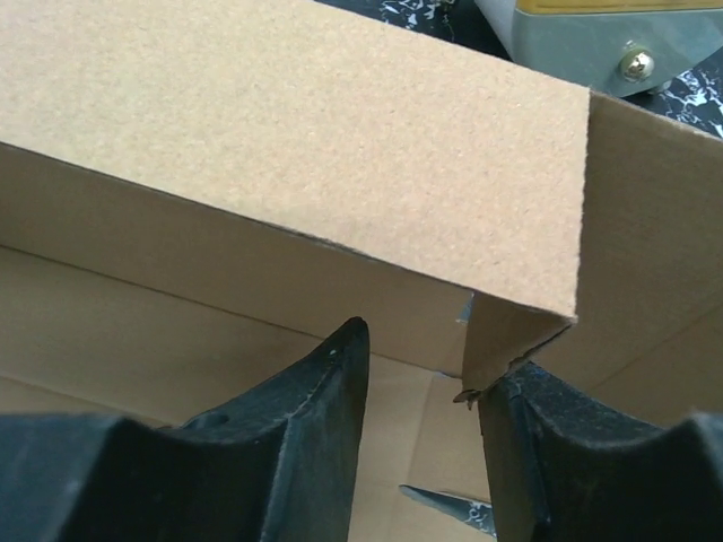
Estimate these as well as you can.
(1) What lateral direction should the gripper take to retreat from the box at (258, 169)?
Solution: Right.
(2) Toward the metal knob at (637, 67), does the box at (258, 169) need to move up or down in the image?
Solution: Up.
(3) Could you check if the box at (258, 169) is to the left or right of the metal knob at (637, 67) in this image?
Solution: Left.
(4) Is the metal knob at (637, 67) farther from or closer to the camera than the box at (258, 169)? State which.
Solution: Farther.
